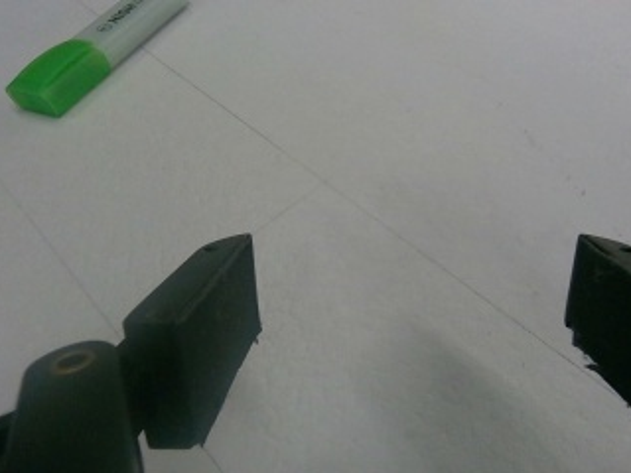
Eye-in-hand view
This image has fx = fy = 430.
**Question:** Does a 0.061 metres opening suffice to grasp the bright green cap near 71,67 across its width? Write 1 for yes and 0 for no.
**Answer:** 1

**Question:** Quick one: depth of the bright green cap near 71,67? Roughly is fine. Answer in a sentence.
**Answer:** The depth of the bright green cap near 71,67 is 20 centimetres.

